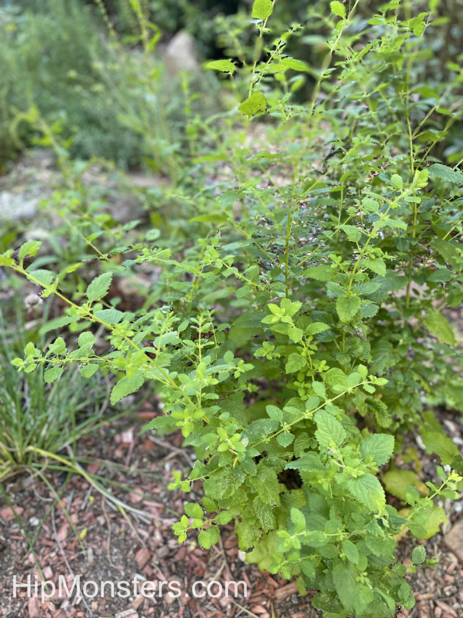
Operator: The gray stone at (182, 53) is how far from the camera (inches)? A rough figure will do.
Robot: 103 inches
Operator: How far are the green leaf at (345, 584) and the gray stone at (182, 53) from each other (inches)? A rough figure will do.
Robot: 102 inches
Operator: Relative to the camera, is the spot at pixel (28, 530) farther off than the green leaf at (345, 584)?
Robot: Yep
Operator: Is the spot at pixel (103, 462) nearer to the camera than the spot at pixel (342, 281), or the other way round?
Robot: The spot at pixel (342, 281)
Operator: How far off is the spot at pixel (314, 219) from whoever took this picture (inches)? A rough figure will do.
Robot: 31 inches
